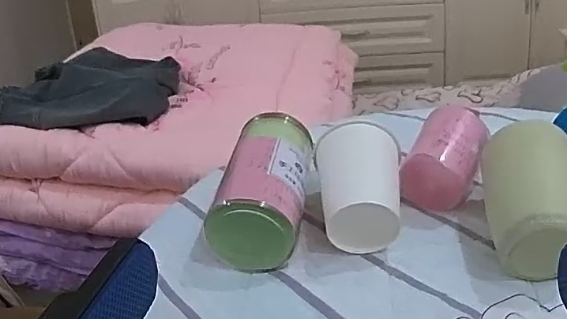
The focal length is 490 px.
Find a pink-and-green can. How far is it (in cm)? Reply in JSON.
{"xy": [260, 205], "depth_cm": 31.3}
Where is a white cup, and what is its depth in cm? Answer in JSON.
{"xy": [359, 187], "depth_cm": 33.6}
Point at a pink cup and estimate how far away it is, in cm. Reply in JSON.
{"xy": [442, 170], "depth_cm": 36.7}
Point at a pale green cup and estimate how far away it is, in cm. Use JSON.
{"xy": [533, 205], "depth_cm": 29.0}
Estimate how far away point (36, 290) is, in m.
0.878
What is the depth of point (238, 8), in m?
2.036
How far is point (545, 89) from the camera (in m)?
1.346
